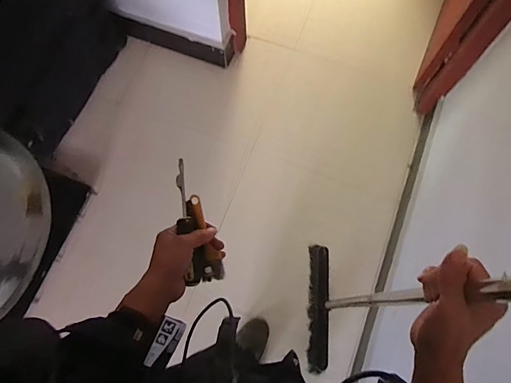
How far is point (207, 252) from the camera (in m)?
0.607
